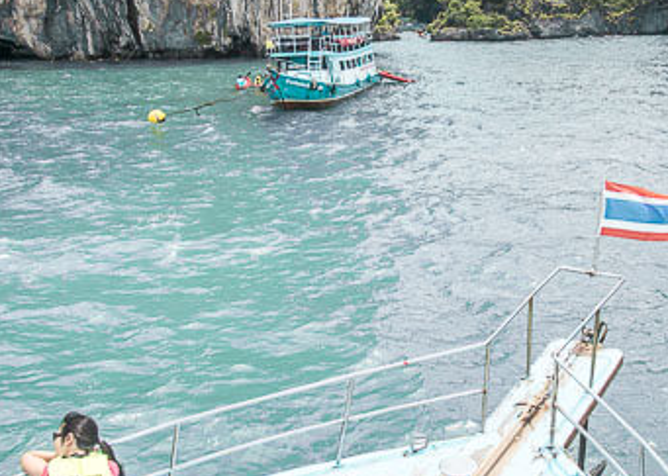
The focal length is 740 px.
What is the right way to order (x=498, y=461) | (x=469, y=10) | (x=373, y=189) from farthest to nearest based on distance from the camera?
(x=469, y=10)
(x=373, y=189)
(x=498, y=461)

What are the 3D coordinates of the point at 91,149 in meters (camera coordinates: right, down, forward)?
(-7.35, -2.68, 22.59)

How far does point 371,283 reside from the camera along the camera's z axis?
12436mm

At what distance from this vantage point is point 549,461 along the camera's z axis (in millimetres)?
5892

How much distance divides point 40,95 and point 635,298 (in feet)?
95.4

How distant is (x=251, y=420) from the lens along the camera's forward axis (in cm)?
884

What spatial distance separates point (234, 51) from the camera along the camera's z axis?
2063 inches

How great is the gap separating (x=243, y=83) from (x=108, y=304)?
2620cm

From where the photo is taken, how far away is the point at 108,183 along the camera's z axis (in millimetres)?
18772

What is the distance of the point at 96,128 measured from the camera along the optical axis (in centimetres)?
2608

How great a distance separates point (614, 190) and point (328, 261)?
21.4 feet

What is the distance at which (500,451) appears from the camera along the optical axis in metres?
5.99

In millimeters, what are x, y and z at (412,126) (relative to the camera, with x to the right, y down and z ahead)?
(2895, -4109, 26978)

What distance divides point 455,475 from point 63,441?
266 cm

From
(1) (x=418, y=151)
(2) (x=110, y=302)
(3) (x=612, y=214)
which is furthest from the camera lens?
(1) (x=418, y=151)

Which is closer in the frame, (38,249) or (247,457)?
(247,457)

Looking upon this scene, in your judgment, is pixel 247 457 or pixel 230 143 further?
pixel 230 143

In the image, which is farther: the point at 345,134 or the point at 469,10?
the point at 469,10

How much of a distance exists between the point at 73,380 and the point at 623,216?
686cm

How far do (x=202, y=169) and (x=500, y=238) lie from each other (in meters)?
9.20

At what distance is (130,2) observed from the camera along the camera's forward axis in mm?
46967

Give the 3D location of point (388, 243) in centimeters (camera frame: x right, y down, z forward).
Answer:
(107, 11, 1429)

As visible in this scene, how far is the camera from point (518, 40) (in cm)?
7304
